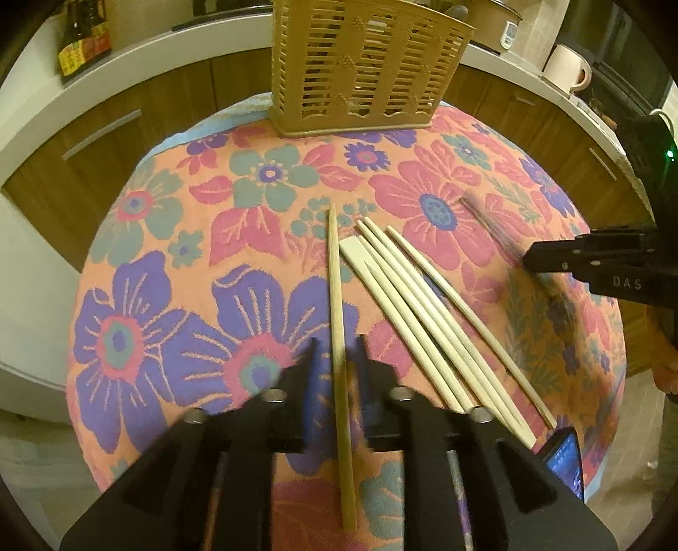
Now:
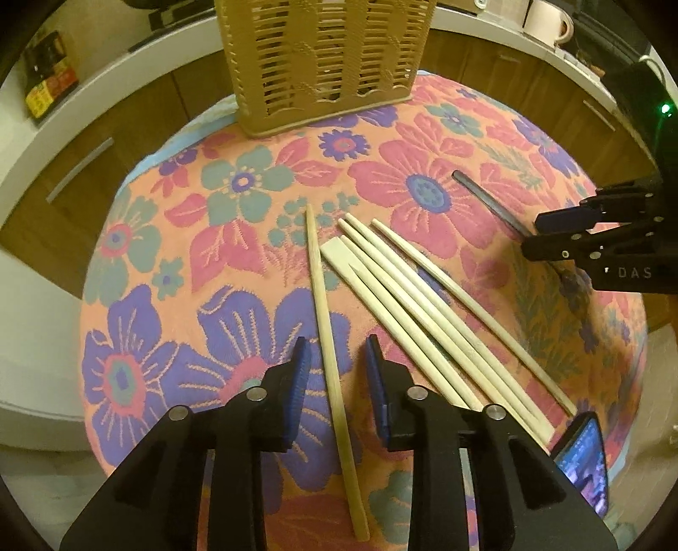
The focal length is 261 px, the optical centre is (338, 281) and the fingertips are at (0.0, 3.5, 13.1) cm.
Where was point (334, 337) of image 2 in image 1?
[344, 324]
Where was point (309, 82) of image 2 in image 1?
[344, 94]
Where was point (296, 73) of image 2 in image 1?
[335, 84]
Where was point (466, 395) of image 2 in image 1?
[459, 394]
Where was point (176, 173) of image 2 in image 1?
[204, 154]
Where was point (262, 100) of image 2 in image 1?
[299, 102]
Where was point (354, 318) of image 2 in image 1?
[364, 310]
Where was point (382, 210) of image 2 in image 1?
[396, 220]
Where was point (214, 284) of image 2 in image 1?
[233, 261]
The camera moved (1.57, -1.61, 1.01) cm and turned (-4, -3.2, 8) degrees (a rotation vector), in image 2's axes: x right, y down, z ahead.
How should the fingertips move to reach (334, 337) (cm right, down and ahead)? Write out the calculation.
In image 1: (344, 324)
Lens distortion: small
Corrected for the turn = (344, 324) rotated by (4, 3.2, -8) degrees = (363, 303)
Shift in y = 303 - 337 = -34 px
Pixels from centre = 303 - 281 = 22 px
Depth = (focal length * move down - pixels from centre * move ahead) / shift = (261 * (-1.61) - 22 * 1.01) / (-34) = (-420.21 - 22.22) / (-34) = -442.43 / (-34) = 13.0 cm
Right of the camera = (x - centre x) * depth / focal length = (334 - 338) * 13.0 / 261 = -0.2 cm
Down from the camera = (y - centre y) * depth / focal length = (337 - 281) * 13.0 / 261 = 2.8 cm
Offset = (right, down, depth) - fingertips = (-0.2, 2.8, 13.0) - (0.0, 3.5, 13.1) = (-0.2, -0.7, -0.1) cm
Between the fingers? yes
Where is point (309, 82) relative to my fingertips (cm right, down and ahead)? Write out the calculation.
In image 1: (344, 94)
Lens distortion: too large to triangulate
Depth by eye: about 16.6 cm
Right of the camera: about -2.4 cm
Down from the camera: about -16.2 cm
Offset = (right, down, depth) - fingertips = (-2.4, -16.2, 16.6) - (0.0, 3.5, 13.1) = (-2.4, -19.7, 3.5) cm
Between the fingers? no
